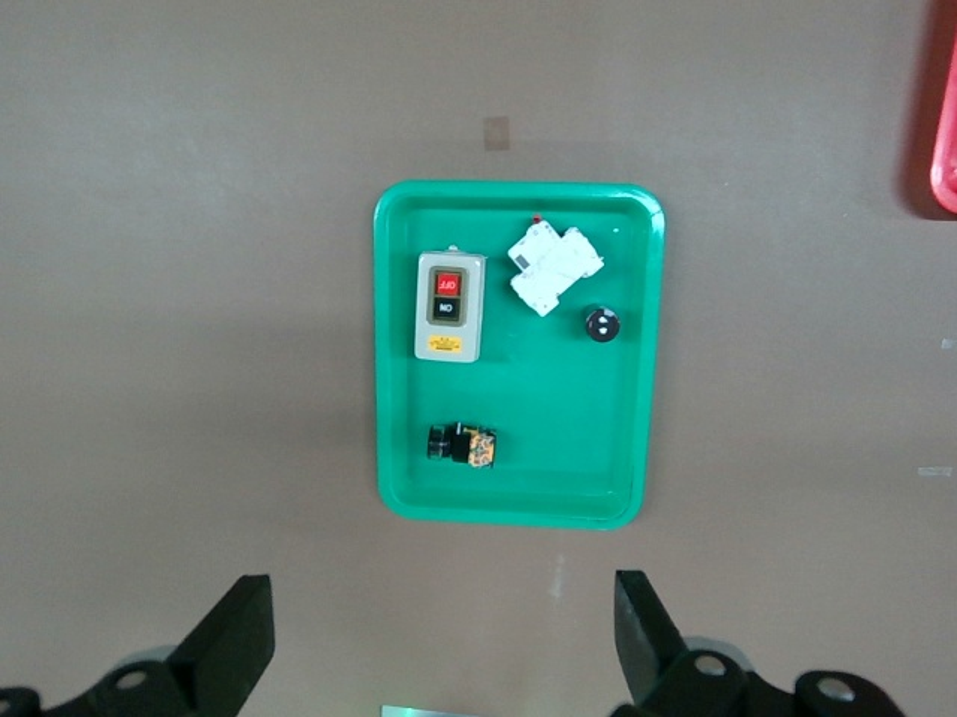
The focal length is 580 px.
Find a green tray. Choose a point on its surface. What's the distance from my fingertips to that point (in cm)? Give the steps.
Where the fingertips would meet: at (446, 583), depth ~ 16.4 cm
Green tray: at (562, 396), depth ~ 57.6 cm
Forward = object depth - fingertip depth = 57.6 - 16.4 = 41.2 cm
Right of the fingertips ~ 8.9 cm
Down from the fingertips ~ -3.1 cm
Total distance = sqrt(forward**2 + right**2 + down**2) = sqrt(41.2**2 + 8.9**2 + (-3.1)**2) = 42.3 cm
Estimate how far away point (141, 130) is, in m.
0.555
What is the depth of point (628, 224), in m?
0.533
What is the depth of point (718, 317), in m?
0.547
